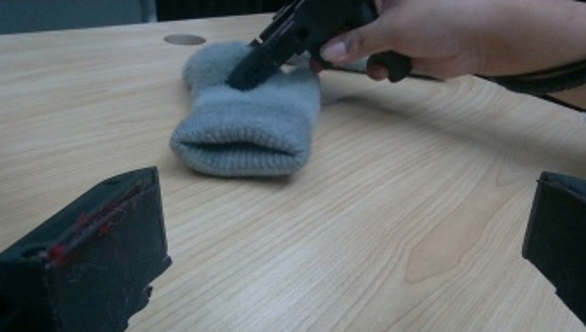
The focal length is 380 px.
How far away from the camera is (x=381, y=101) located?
1.216ft

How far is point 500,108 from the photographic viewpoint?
15.34 inches

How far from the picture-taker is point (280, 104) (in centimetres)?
26.8

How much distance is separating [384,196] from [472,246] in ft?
0.193

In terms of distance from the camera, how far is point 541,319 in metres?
0.165

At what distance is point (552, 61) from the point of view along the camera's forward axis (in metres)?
0.255

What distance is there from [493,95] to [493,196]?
0.722 ft

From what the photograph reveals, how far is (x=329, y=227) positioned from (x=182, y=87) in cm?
21.5

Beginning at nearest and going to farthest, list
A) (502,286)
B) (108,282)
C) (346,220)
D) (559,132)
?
1. (108,282)
2. (502,286)
3. (346,220)
4. (559,132)

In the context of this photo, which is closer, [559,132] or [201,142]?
[201,142]

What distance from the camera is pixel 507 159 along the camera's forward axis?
0.291m

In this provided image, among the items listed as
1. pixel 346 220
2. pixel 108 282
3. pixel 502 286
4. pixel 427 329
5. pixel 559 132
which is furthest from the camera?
pixel 559 132

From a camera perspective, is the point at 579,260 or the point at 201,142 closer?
the point at 579,260

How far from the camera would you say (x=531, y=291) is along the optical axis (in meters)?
0.179

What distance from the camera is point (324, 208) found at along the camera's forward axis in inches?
8.66

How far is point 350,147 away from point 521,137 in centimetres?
17.2

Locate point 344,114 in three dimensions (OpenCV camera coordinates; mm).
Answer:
(46, -45, 332)

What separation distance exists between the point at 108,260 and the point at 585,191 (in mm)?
95

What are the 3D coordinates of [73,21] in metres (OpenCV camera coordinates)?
(-0.709, -0.468, 1.246)

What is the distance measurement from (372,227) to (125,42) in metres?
0.375

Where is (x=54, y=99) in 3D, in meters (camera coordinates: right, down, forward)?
(-0.187, -0.052, 0.302)

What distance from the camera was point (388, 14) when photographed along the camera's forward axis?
0.910 ft

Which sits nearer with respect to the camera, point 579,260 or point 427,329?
point 579,260
